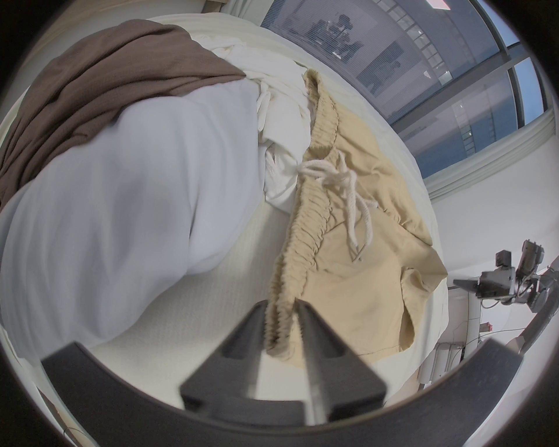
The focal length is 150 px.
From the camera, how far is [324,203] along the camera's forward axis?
0.134 metres

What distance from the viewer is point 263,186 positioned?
127 mm

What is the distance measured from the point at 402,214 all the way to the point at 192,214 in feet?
1.057

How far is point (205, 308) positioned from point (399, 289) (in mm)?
285

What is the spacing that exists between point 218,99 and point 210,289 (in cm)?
15.6

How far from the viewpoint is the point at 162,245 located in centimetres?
6.4

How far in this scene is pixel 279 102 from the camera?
129 mm

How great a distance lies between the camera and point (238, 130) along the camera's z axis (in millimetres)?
108

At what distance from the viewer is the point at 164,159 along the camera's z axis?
0.238 feet

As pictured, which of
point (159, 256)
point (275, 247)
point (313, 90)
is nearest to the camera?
point (159, 256)

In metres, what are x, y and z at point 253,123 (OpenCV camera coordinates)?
(-0.024, -0.089, 0.116)

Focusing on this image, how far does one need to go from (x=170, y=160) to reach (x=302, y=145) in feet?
0.374

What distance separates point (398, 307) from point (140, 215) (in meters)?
0.326

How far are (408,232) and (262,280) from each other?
0.310m

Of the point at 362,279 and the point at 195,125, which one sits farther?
the point at 362,279

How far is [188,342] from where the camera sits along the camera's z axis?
69 millimetres

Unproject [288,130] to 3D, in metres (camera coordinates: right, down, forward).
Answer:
(0.007, -0.089, 0.128)

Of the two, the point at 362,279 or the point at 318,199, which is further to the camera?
the point at 362,279

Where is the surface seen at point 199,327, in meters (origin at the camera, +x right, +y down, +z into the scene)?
(-0.050, 0.064, 0.076)

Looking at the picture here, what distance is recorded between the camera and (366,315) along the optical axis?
0.147 m

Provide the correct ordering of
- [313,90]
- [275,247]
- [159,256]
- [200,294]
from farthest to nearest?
1. [313,90]
2. [275,247]
3. [200,294]
4. [159,256]

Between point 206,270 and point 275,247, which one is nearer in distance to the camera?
point 206,270

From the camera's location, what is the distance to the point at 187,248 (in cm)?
7.3
